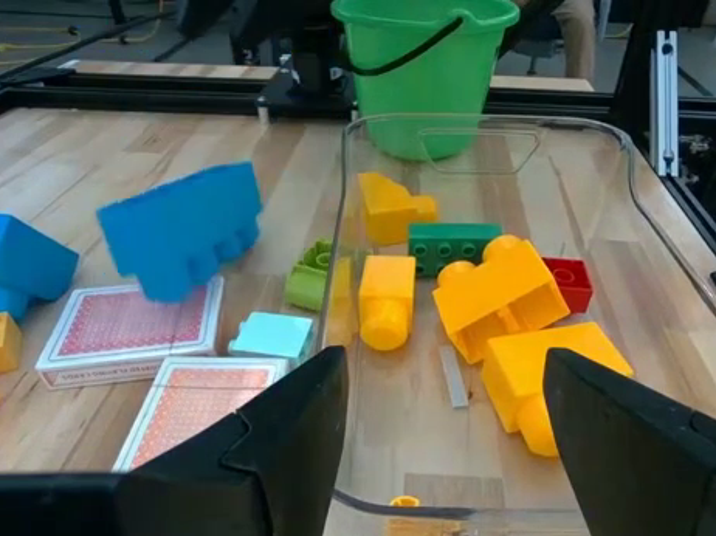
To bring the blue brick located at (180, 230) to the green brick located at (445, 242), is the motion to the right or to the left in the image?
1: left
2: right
2
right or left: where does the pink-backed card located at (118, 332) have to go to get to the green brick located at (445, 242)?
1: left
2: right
2
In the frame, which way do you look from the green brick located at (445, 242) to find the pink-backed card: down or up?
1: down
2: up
1
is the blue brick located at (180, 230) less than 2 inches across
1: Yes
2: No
2
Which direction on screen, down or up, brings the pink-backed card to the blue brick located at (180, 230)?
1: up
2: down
1
